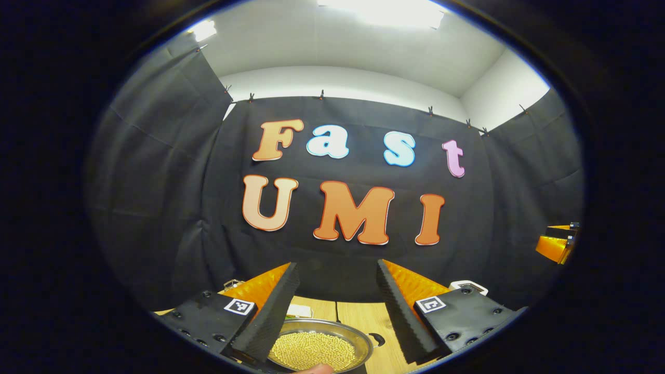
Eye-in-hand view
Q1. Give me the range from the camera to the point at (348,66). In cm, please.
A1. 139.7 centimeters

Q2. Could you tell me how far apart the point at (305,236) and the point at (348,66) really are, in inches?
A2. 77.1 inches

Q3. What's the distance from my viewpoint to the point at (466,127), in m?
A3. 0.818 meters

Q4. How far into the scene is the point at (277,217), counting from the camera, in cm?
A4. 80.0 centimeters

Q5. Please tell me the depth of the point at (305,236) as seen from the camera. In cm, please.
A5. 77.5 centimeters

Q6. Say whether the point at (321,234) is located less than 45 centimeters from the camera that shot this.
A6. No

